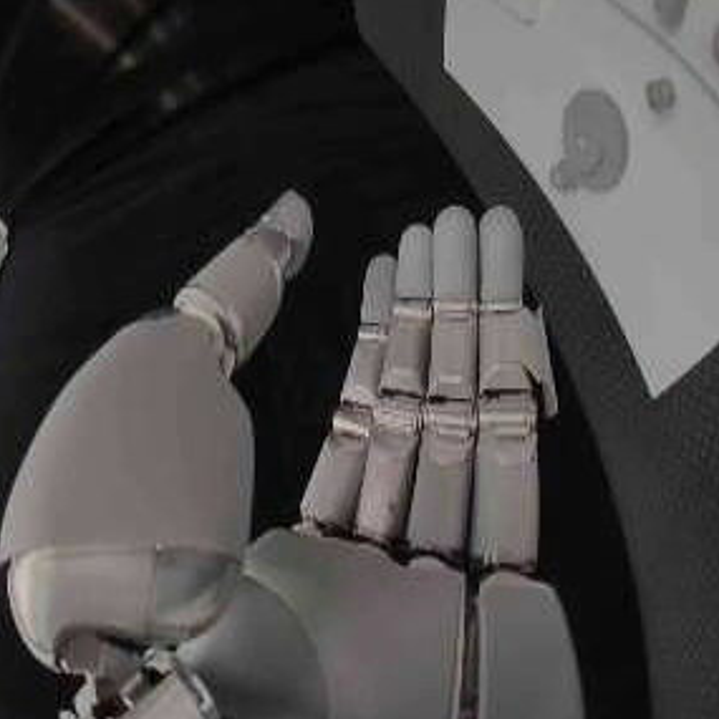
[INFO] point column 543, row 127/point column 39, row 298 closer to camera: Point column 543, row 127.
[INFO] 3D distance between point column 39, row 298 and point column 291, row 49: 135.9 centimetres.
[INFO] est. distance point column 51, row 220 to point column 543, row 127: 190.1 centimetres.
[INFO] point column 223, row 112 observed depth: 119.3 centimetres.
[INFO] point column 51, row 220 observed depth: 117.2 centimetres.
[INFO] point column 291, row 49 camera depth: 115.4 centimetres.
